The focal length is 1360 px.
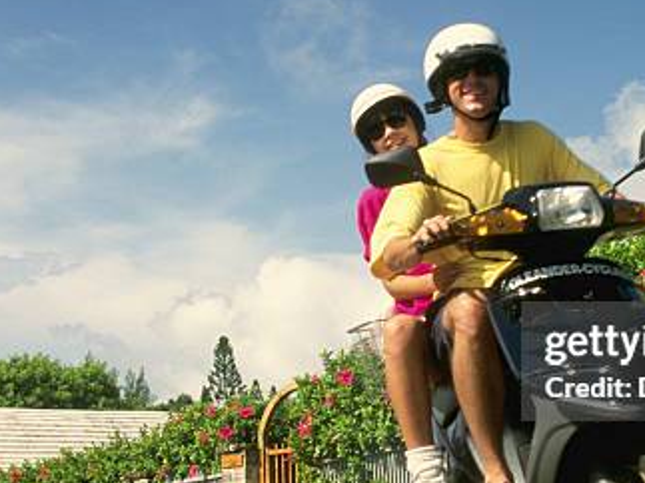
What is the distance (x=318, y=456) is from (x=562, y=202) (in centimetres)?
1124

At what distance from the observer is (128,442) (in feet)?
68.6

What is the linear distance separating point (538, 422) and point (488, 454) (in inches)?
10.3

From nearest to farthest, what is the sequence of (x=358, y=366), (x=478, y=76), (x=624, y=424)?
(x=624, y=424)
(x=478, y=76)
(x=358, y=366)

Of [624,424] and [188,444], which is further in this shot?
[188,444]

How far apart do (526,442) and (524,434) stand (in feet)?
0.11

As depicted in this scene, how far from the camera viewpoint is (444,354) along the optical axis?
4.55 metres

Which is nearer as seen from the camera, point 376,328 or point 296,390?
point 376,328

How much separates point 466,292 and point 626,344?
564 mm

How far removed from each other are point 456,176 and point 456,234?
1.61ft

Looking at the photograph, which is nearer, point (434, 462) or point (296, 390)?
point (434, 462)

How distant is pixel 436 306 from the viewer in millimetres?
4531

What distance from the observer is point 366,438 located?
13.8m

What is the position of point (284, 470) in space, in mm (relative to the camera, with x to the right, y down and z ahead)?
(-448, 2724, 16271)

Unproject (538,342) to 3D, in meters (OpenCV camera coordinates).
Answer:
(0.66, 0.31, 4.11)

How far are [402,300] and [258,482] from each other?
12.0 metres

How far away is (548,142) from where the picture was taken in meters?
4.83

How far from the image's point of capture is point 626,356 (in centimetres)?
396

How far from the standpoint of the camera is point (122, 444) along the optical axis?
21019mm

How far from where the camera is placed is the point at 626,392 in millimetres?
3910

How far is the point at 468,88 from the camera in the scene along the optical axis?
183 inches

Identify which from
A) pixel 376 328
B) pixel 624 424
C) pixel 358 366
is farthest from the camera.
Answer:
pixel 358 366

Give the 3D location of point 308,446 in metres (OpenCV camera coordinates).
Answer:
(-0.15, 2.28, 15.17)
